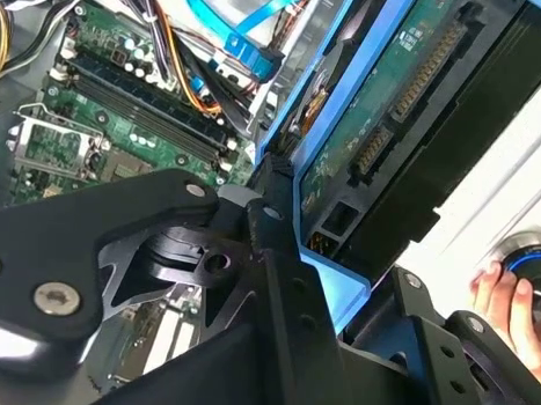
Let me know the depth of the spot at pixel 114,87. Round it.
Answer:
0.36 metres.
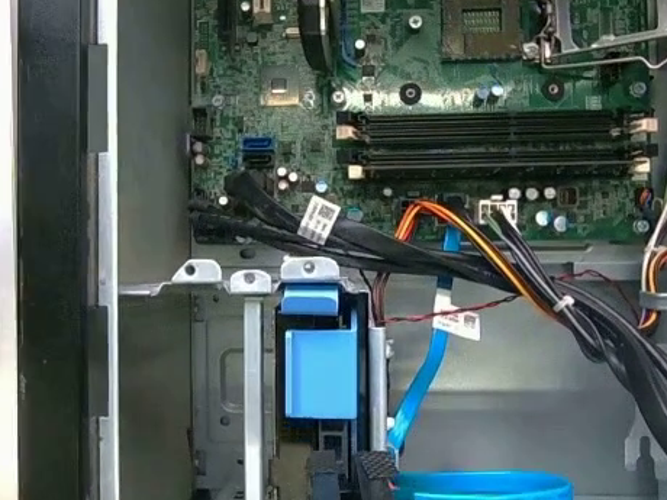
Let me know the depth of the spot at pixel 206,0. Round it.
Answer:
0.32 metres.
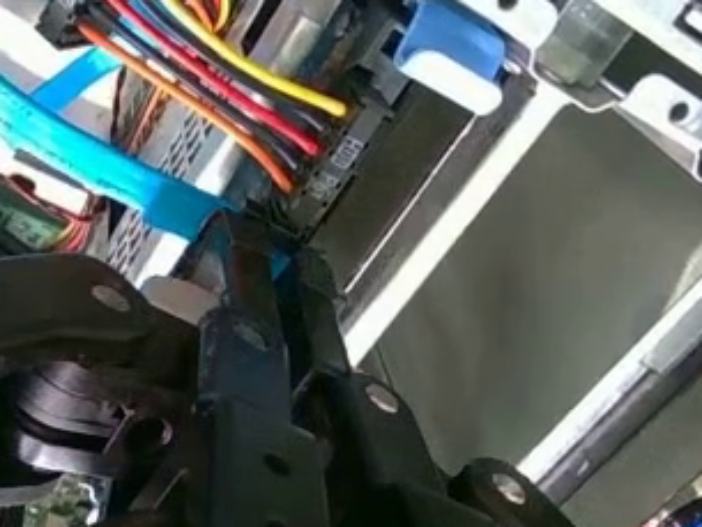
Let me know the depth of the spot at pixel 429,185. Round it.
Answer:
0.16 metres.
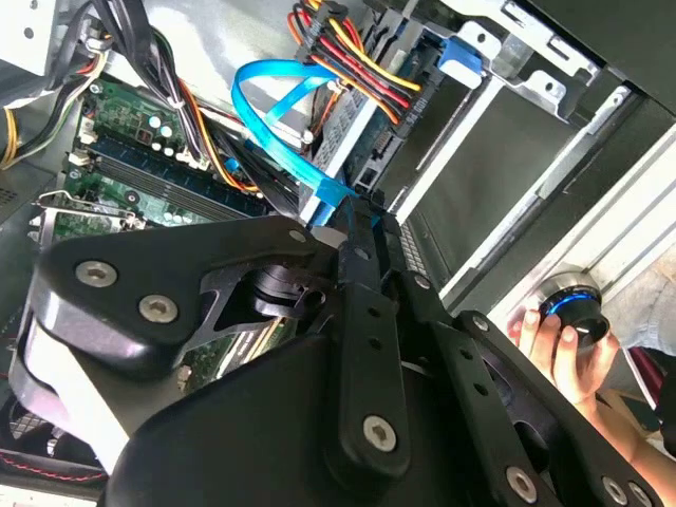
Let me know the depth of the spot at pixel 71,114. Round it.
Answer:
0.30 metres.
